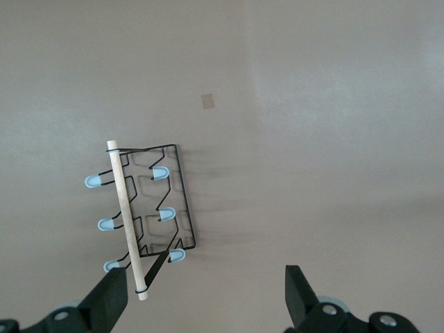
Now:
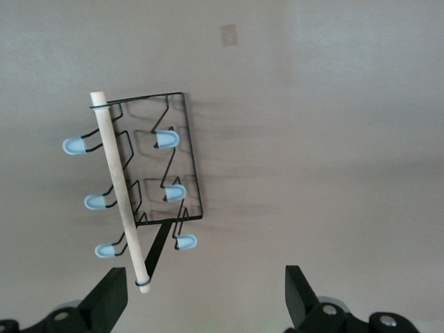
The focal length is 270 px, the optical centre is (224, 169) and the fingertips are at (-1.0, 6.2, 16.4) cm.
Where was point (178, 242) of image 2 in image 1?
[170, 256]
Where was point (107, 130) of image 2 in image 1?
[117, 166]
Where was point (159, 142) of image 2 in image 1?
[154, 175]
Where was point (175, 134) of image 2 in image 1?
[166, 168]
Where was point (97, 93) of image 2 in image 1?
[111, 141]
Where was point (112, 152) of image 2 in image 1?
[120, 181]
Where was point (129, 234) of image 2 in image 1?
[131, 246]
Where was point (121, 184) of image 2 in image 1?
[126, 205]
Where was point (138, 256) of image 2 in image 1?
[137, 264]
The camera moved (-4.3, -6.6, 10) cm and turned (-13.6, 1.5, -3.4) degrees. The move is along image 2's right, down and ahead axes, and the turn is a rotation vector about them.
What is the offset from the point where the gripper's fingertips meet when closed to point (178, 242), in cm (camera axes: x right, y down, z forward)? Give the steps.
Match in image 1: (170, 256)
Lens distortion: small
Corrected for the turn = (170, 256) rotated by (13.6, -1.5, 3.4) degrees = (162, 186)
Shift in y = 186 - 242 = -56 px
Pixels from centre = 186 - 169 = 17 px
Depth = (focal length * move down - pixels from centre * move ahead) / shift = (270 * (-6.6) - 17 * 10) / (-56) = (-1782 - 170) / (-56) = -1952 / (-56) = 34.9 cm
Right of the camera = (x - centre x) * depth / focal length = (178 - 224) * 34.9 / 270 = -5.9 cm
Down from the camera = (y - centre y) * depth / focal length = (242 - 169) * 34.9 / 270 = 9.4 cm
Offset = (right, down, depth) - fingertips = (-5.9, 9.4, 34.9) - (-1.0, 6.2, 16.4) = (-4.9, 3.2, 18.5) cm
If I closed now, would that point be between the fingertips? no
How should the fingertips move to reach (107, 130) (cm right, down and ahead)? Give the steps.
Match in image 1: (117, 166)
Lens distortion: small
Corrected for the turn = (117, 166) rotated by (13.6, -1.5, 3.4) degrees = (107, 93)
Shift in y = 93 - 130 = -37 px
Pixels from centre = 93 - 169 = -76 px
Depth = (focal length * move down - pixels from centre * move ahead) / shift = (270 * (-6.6) - (-76) * 10) / (-37) = (-1782 - (-760)) / (-37) = -1022 / (-37) = 27.6 cm
Right of the camera = (x - centre x) * depth / focal length = (107 - 224) * 27.6 / 270 = -12.0 cm
Down from the camera = (y - centre y) * depth / focal length = (130 - 169) * 27.6 / 270 = -4.0 cm
Offset = (right, down, depth) - fingertips = (-12.0, -4.0, 27.6) - (-1.0, 6.2, 16.4) = (-11.0, -10.2, 11.2) cm
If I closed now, would that point be between the fingertips? no
